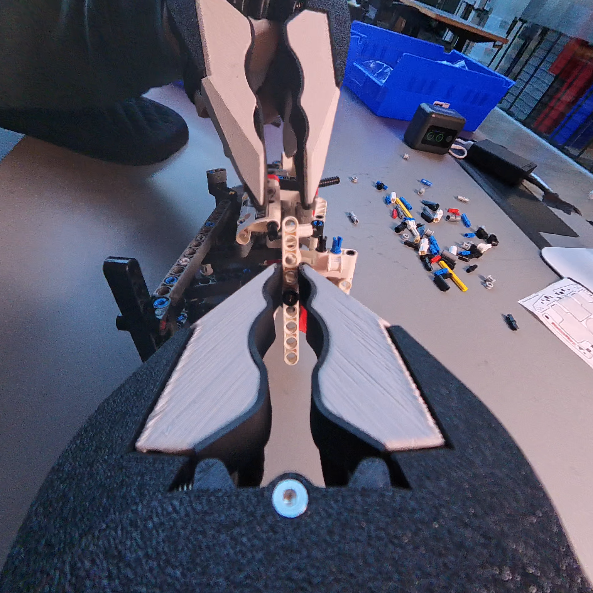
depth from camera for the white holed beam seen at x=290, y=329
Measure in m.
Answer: 0.144 m
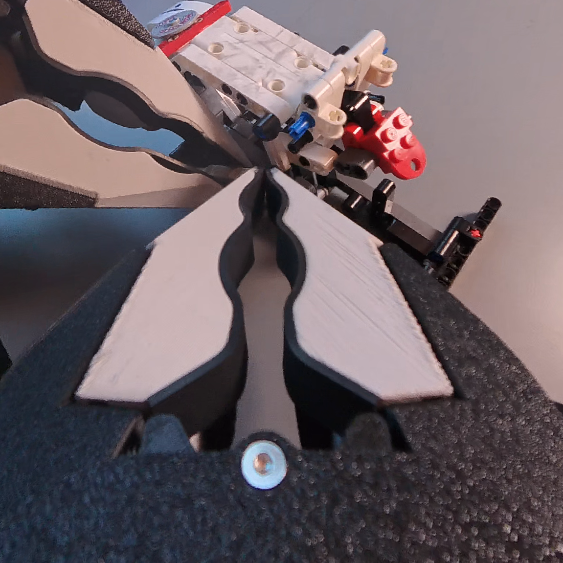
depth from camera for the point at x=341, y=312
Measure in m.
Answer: 0.082 m
